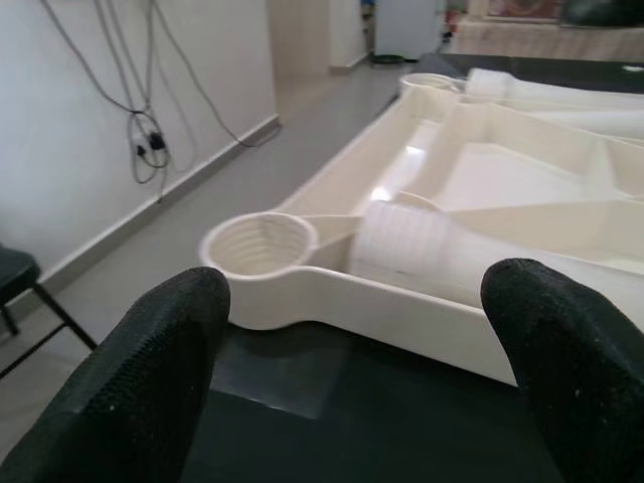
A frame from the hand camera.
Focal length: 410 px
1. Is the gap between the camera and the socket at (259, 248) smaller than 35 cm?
yes
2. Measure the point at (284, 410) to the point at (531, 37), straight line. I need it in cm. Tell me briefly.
Around 102.0 cm, point to point.
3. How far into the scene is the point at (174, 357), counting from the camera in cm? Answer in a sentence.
The camera is 7.0 cm from the point at (174, 357).
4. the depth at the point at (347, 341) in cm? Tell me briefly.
Roughly 19.7 cm from the viewpoint.
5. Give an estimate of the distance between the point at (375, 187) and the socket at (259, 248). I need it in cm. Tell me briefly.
Roughly 13.6 cm.
